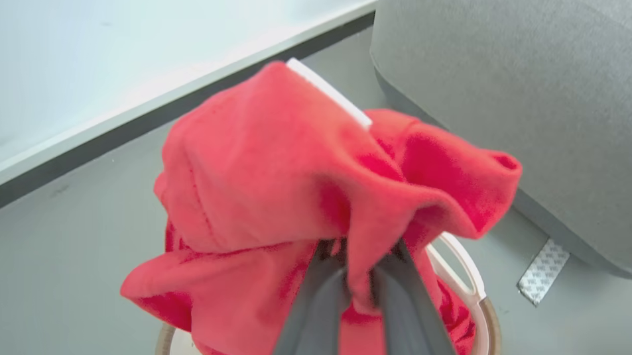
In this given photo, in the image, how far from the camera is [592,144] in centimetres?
32.0

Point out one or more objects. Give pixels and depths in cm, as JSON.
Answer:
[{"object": "small white patterned tag", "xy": [543, 271], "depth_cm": 47.0}]

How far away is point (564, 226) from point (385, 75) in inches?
14.17

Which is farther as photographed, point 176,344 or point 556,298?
point 556,298

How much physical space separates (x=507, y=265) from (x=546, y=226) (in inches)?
3.33

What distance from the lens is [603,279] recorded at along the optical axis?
0.458 m

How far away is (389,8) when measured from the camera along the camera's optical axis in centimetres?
47.0

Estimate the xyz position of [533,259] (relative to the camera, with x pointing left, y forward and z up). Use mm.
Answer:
(-356, 483, -134)

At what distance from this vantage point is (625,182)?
12.16 inches

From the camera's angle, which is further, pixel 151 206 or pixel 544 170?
pixel 151 206

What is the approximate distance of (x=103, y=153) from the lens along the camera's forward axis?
59.9 cm

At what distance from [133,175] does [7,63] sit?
0.715 ft

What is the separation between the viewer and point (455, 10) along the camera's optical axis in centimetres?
38.4

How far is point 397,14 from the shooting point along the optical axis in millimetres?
463

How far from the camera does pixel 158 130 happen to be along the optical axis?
0.630m

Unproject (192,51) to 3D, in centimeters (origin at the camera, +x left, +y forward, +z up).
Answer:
(20.8, 57.9, 21.4)

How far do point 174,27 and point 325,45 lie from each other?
0.336 m

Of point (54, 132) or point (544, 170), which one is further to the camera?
point (54, 132)
